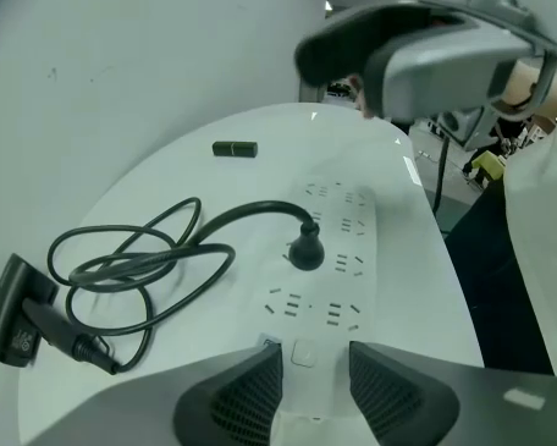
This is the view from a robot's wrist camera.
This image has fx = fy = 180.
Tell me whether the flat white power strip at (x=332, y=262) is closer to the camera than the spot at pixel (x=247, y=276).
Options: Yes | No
Yes

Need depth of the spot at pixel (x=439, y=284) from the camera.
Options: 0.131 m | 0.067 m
0.131 m

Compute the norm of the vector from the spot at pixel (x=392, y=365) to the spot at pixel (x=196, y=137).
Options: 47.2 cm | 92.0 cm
47.2 cm

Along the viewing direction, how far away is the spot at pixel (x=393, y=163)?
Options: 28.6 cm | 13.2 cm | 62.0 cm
28.6 cm

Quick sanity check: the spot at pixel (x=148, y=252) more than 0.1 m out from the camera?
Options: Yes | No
Yes

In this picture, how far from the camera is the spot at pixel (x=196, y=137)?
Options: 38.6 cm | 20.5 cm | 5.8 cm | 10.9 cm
38.6 cm

